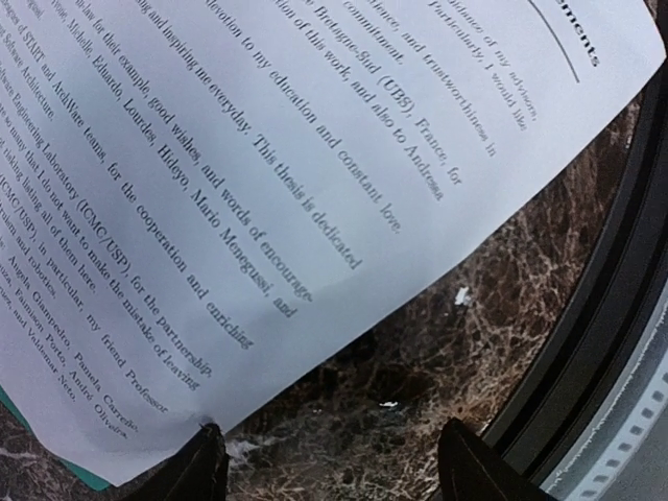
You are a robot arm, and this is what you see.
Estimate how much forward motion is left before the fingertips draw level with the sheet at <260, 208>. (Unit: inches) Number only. 0.8
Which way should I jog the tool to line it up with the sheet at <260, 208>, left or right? left
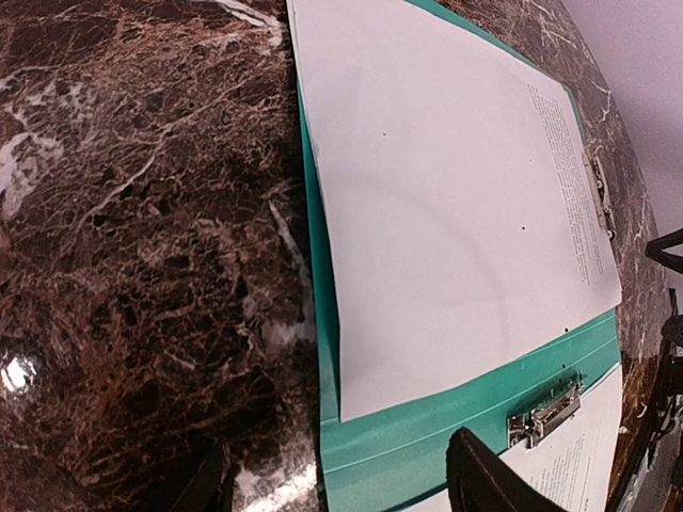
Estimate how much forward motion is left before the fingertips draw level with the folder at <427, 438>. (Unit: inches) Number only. 1.4
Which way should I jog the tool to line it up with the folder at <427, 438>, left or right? right
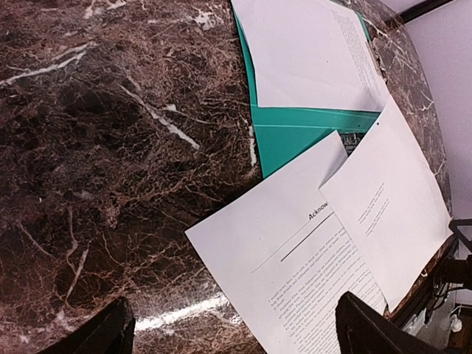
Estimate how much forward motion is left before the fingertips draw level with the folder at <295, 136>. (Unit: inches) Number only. 7.5
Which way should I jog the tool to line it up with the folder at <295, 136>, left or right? right
